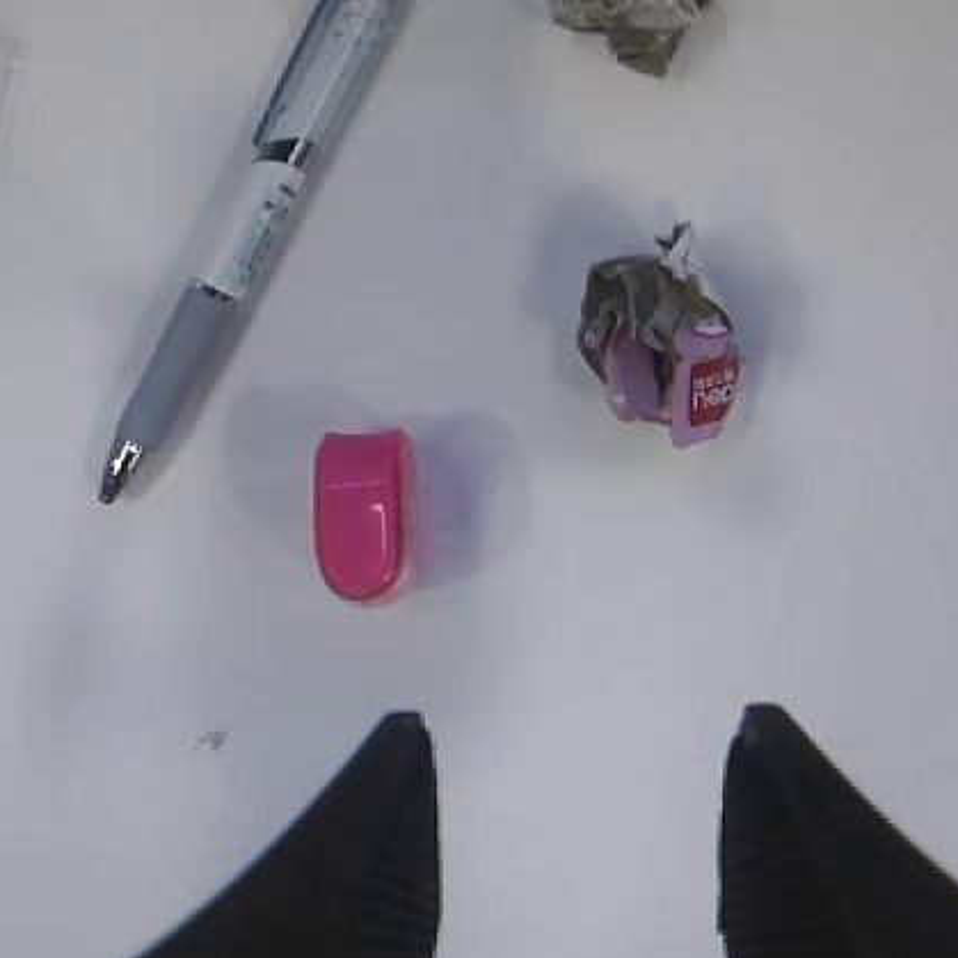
Need depth of the pink sharpener from the camera. Give it in inches. Tell me briefly.
Estimated at 9.4 in.

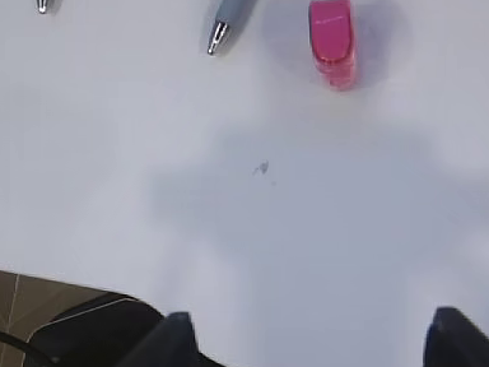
Need depth of the pink pencil sharpener from the camera. Give it in inches. Tell me briefly.
Estimated at 10.9 in.

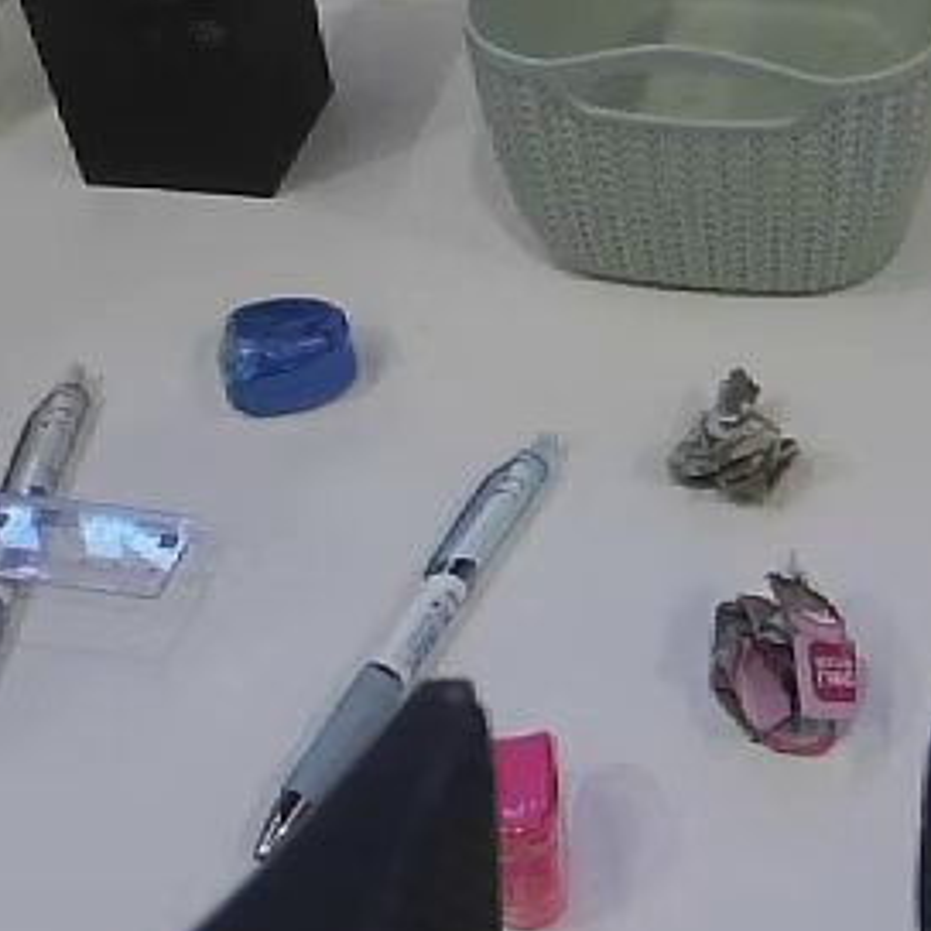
Need depth of the pink pencil sharpener seen at column 528, row 802 from the camera. Give it in inches. Tell me briefly.
Estimated at 14.6 in.

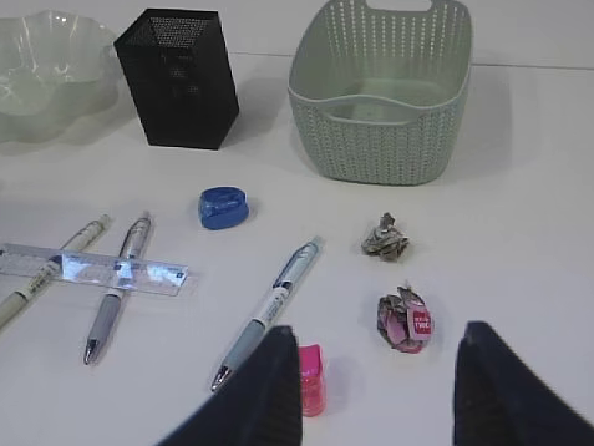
Need depth of the basket seen at column 379, row 81 from the camera. Give it in inches. Tell me briefly.
Estimated at 26.8 in.

